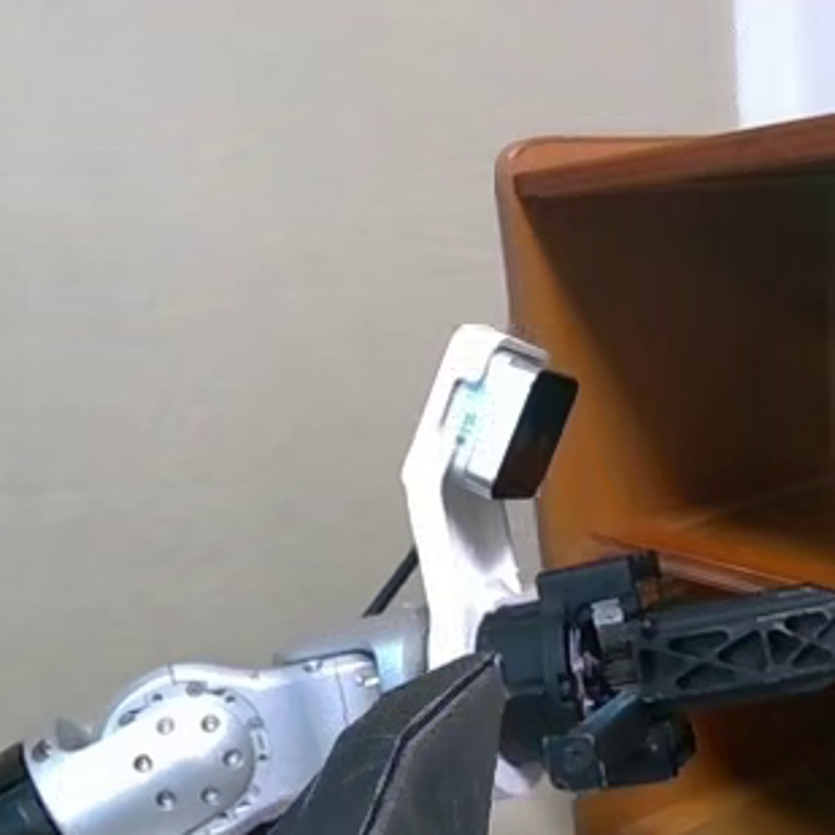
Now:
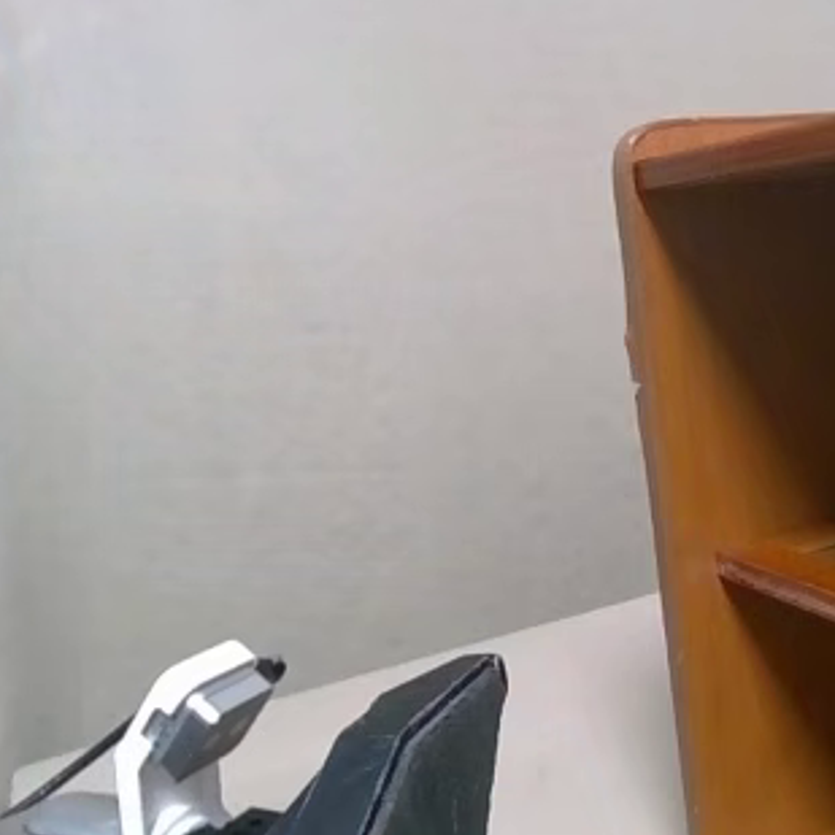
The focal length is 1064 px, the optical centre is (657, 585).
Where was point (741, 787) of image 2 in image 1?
hidden
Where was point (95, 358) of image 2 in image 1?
out of view
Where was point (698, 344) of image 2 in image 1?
[573, 342]
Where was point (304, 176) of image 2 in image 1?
[118, 177]
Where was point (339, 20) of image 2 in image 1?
[152, 18]
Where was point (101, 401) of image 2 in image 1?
out of view
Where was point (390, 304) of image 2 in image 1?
[213, 308]
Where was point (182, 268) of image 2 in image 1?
out of view
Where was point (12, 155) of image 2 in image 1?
out of view
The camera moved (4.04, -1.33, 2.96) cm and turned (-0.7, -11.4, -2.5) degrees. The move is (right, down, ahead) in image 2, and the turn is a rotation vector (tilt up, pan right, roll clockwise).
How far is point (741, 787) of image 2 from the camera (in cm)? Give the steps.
Same point in image 1: hidden, so can't triangulate
Depth ≈ 44.8 cm
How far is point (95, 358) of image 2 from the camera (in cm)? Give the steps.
Same point in image 1: out of view, so can't triangulate
Depth ≈ 71.4 cm
